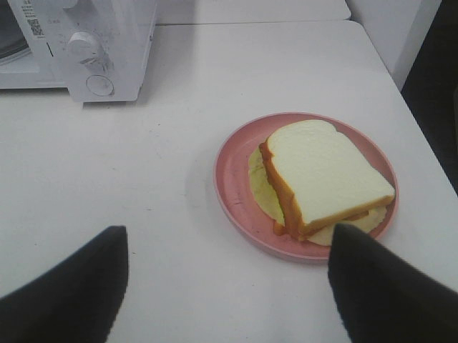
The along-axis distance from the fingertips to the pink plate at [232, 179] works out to 0.302 meters.
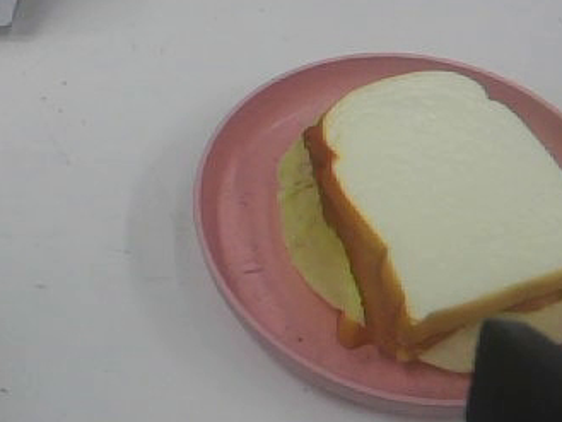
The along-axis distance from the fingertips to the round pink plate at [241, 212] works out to 0.302 meters.
